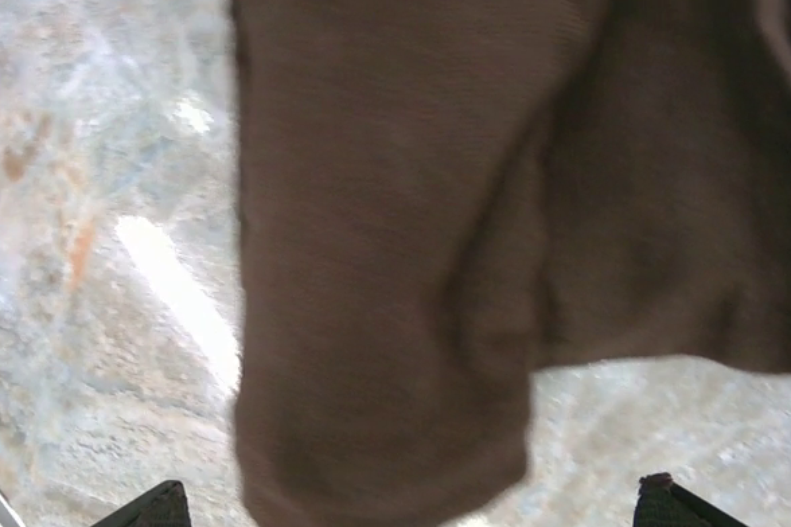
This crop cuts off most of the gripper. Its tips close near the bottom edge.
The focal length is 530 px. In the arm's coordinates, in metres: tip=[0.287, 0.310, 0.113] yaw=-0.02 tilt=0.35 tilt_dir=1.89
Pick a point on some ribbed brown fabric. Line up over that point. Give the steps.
Ribbed brown fabric: at (641, 148)
Spot straight below the gripper: (442, 373)
Gap right in the picture ≈ 0.062 m
Gap up in the picture ≈ 0.077 m
Picture right, in the arm's axes = (cos(yaw), sin(yaw)) = (cos(-0.02), sin(-0.02)) = (1.000, -0.020)
Picture up, in the arm's axes = (-sin(yaw), cos(yaw)) = (0.020, 1.000)
Move = gap right × picture right + gap up × picture up = 0.062 × (1.000, -0.020) + 0.077 × (0.020, 1.000) = (0.064, 0.076) m
Goal = tip + move = (0.287, 0.310) + (0.064, 0.076) = (0.351, 0.386) m
Distance to move = √(0.064² + 0.076²) = 0.099 m
Lined up already (within 0.02 m)? 0.099 ≥ 0.02, so no
